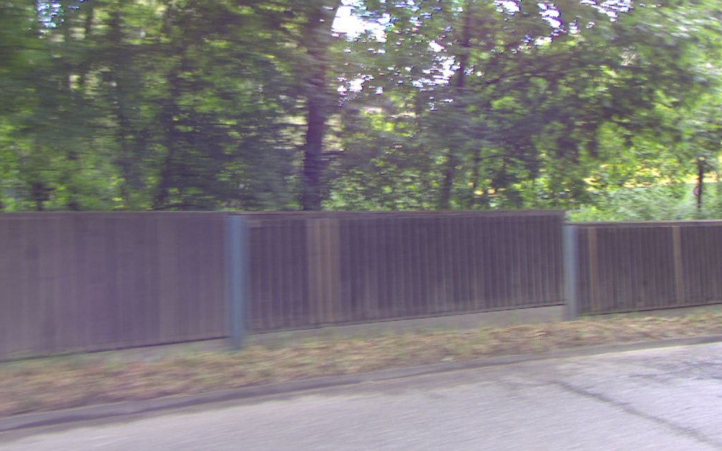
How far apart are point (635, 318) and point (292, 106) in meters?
4.66

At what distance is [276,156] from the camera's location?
721 cm

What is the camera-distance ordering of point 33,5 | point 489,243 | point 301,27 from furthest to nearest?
point 489,243
point 301,27
point 33,5

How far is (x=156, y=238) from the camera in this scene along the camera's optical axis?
5216 millimetres

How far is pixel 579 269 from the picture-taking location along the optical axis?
8.08m

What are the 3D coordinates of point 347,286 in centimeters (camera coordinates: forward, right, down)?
(628, -14, 52)

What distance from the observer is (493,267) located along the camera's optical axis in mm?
7361

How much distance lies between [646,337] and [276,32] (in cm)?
493

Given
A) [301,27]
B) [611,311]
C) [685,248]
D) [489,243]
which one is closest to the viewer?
[301,27]

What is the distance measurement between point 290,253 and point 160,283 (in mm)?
1216

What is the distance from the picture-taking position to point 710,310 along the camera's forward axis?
905 centimetres

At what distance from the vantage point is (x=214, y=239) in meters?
5.56

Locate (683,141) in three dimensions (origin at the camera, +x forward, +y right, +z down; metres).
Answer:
(10.03, 4.25, -1.11)

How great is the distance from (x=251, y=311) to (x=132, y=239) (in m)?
1.20

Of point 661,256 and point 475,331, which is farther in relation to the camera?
point 661,256

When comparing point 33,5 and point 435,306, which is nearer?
point 33,5

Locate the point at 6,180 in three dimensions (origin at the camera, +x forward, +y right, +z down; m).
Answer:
(12.62, -6.93, -0.83)

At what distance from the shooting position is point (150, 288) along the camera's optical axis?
17.1ft

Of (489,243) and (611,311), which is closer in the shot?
(489,243)

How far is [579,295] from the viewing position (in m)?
8.06

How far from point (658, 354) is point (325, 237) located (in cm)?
352

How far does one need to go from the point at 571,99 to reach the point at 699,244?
2.82 meters

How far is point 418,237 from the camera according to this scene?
678 cm
